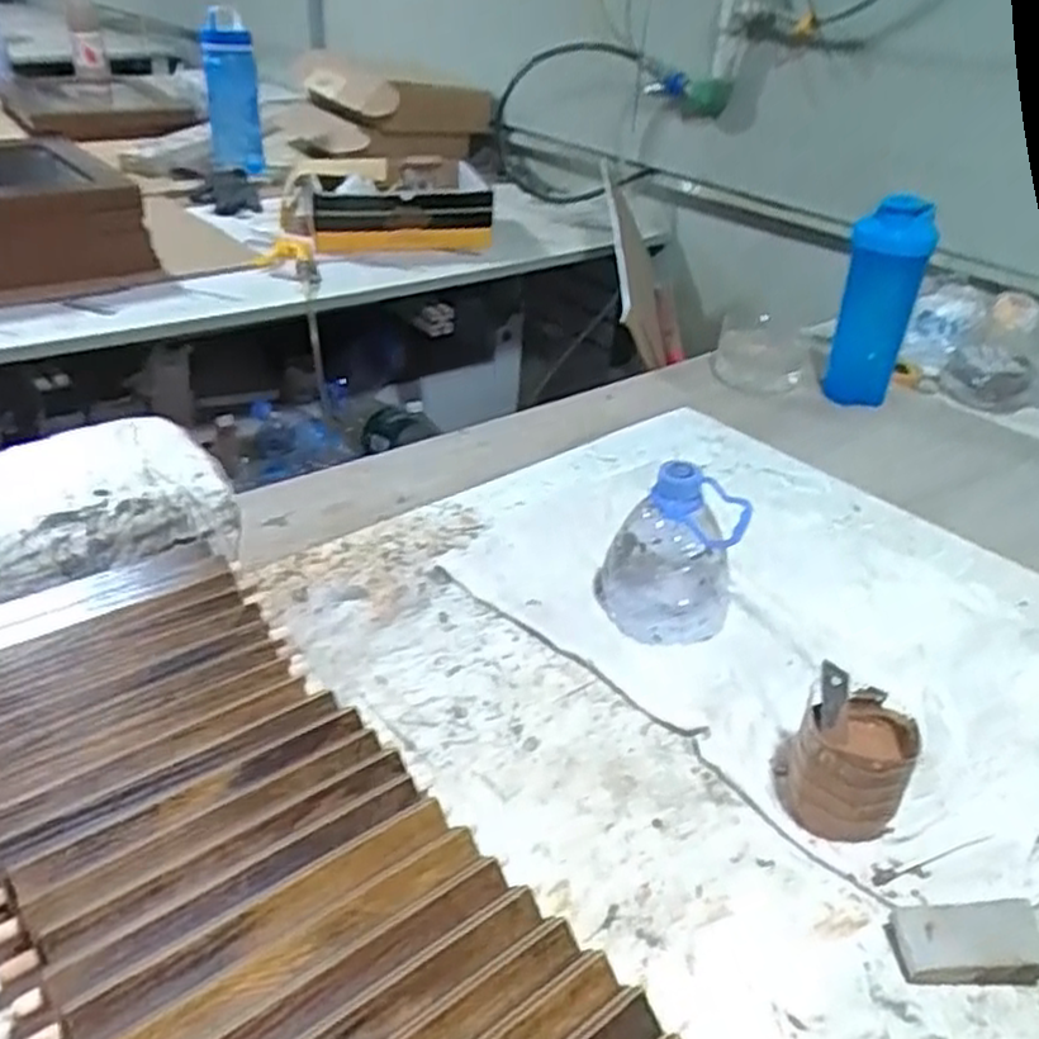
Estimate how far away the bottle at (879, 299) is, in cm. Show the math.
Edge pixels: (909, 193), (838, 404)
Real size ~ 24.4 cm
Apparent size = sqrt((909 - 838)**2 + (404 - 193)**2) = 223 px
Focal length ~ 910 px
Distance = focal length * real size / apparent size = 910 * 24.4 / 223 = 99.6 cm
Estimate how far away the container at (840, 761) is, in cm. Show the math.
Edge pixels: (856, 692), (856, 842)
Real size ~ 8.8 cm
Apparent size = 842 - 692 = 150 px
Distance = focal length * real size / apparent size = 910 * 8.8 / 150 = 53.4 cm
